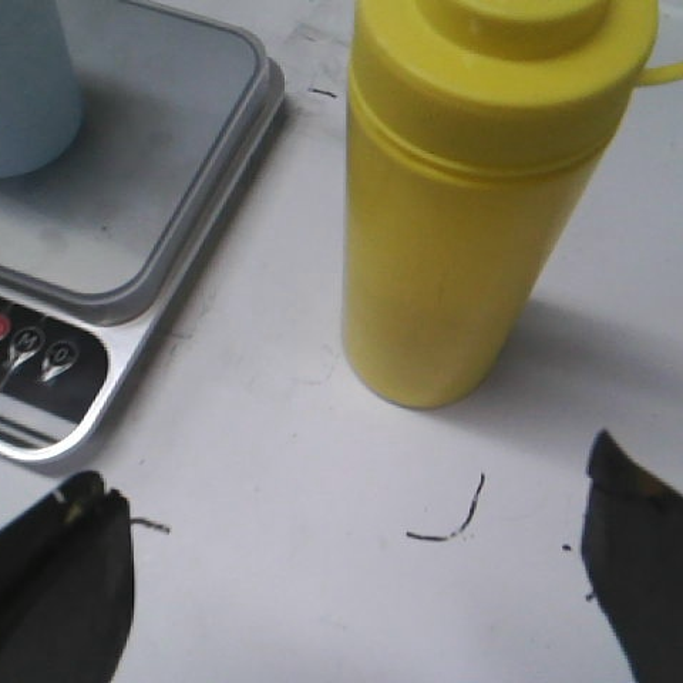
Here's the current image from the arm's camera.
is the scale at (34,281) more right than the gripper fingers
No.
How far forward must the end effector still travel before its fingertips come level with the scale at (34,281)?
About 15.0 cm.
